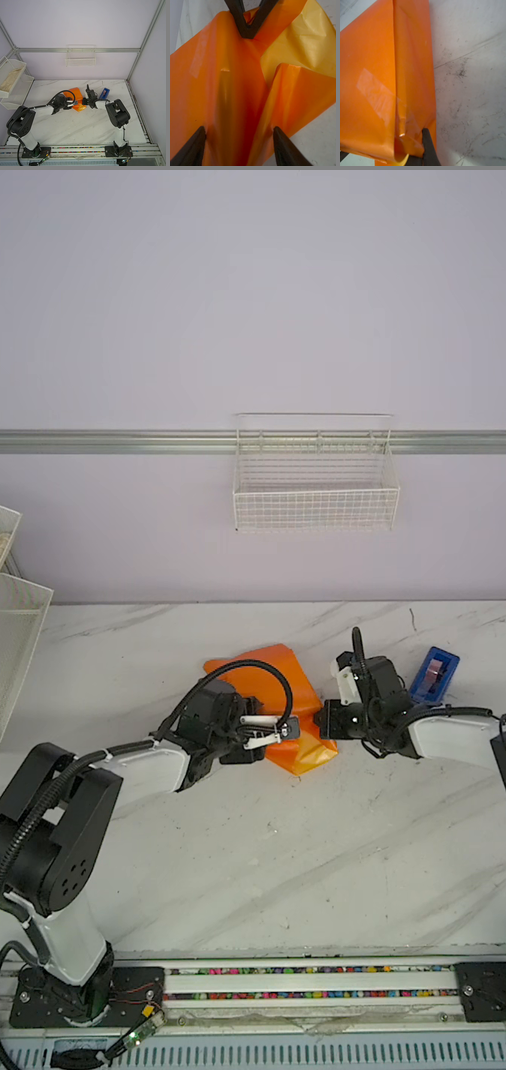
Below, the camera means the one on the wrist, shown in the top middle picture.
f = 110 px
end effector to the wrapping paper at column 197, row 80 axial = 3.8 cm.
lateral gap to the wrapping paper at column 197, row 80 = 4.6 cm to the left.
